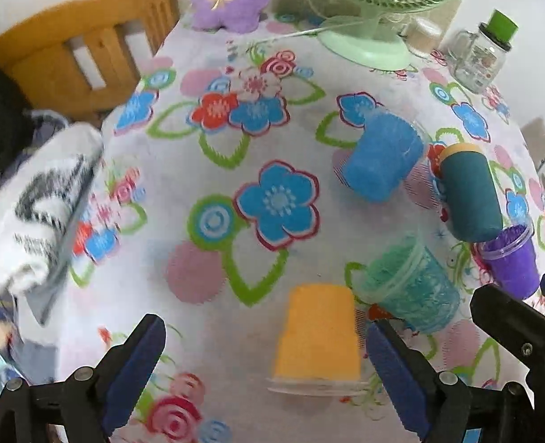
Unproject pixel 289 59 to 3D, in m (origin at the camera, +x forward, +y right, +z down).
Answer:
(0.365, 0.027, -0.248)

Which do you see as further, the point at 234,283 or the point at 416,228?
the point at 416,228

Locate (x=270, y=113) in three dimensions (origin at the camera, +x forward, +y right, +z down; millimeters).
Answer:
(315, -1, -131)

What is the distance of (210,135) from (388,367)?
0.287m

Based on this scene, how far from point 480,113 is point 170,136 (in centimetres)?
51.1

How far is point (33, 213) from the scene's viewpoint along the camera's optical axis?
324mm

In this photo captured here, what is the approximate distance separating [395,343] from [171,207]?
0.237 metres

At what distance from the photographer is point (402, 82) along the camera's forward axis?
0.365 meters

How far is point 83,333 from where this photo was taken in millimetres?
207

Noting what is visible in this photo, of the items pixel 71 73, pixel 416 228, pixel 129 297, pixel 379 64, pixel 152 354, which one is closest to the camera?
pixel 152 354

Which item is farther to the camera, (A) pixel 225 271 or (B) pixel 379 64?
(B) pixel 379 64

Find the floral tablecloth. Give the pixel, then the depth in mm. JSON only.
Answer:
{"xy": [216, 145], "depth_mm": 294}

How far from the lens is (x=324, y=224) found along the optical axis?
0.264m

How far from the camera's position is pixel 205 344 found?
21.6 cm

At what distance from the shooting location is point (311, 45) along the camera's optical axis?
0.386 metres

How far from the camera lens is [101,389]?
0.057 meters

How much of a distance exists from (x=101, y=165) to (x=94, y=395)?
0.297 m

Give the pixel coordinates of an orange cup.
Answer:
(318, 335)

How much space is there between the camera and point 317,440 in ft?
0.607
